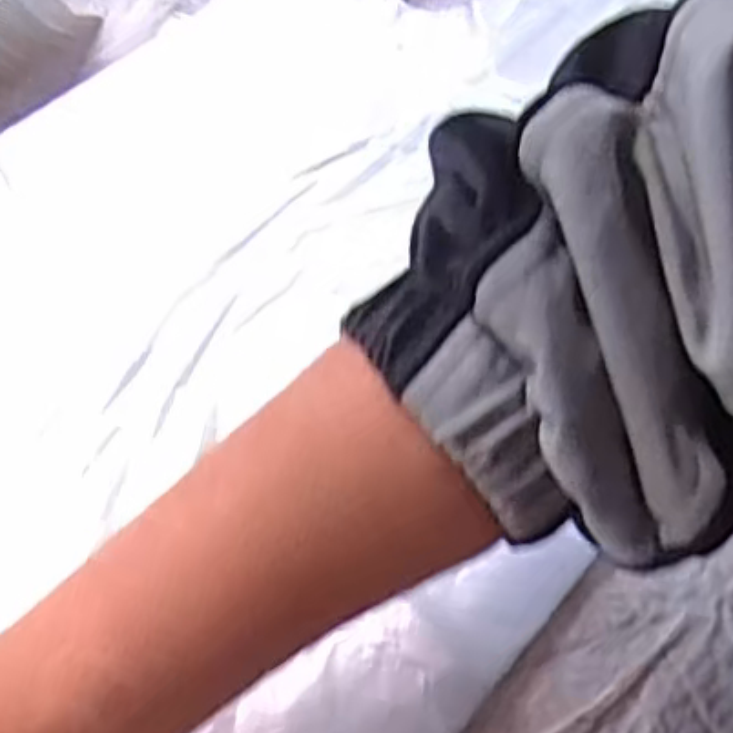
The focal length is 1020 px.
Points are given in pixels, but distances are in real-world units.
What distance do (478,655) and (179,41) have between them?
12.94 inches

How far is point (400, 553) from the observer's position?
0.789 feet

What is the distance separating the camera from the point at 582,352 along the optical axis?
219 mm

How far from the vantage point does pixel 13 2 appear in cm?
45.4

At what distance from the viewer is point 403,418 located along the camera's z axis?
23.6 cm

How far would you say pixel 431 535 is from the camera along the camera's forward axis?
0.241 meters

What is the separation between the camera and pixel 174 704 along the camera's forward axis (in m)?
0.230

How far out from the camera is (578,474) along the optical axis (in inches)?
8.82

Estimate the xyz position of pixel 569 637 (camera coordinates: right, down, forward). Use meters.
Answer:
(0.064, 0.086, 0.328)

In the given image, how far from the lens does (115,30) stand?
506mm

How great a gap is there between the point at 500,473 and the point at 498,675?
10.8cm

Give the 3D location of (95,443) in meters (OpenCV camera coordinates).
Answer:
(-0.096, 0.027, 0.354)

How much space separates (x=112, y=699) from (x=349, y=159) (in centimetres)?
28.3

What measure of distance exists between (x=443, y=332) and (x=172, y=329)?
174 mm

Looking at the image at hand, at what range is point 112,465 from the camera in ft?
1.150

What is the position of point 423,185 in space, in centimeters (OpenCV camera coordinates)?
(2.4, -7.8, 44.7)
